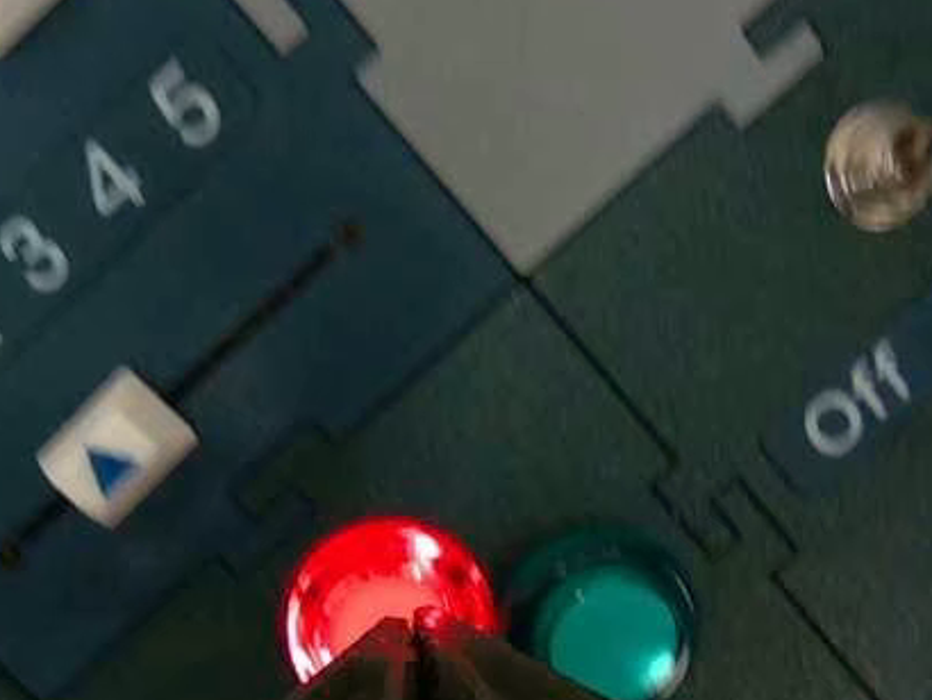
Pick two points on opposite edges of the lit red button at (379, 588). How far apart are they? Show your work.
Actual size ≈ 3.1 cm
Edges: (282, 614), (479, 562)
Size in pixels = √((479 - 282)² + (614 - 562)²) = 204 px
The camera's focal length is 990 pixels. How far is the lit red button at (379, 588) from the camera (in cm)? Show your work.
Distance = focal length × actual size / size in pixels = 990 × 3.1 / 204 = 15.0 cm
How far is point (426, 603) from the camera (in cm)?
14.6
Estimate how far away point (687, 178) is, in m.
0.141
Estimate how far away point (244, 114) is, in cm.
13.6
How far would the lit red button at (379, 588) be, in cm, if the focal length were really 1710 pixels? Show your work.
Distance = focal length × actual size / size in pixels = 1710 × 3.1 / 204 = 26.0 cm
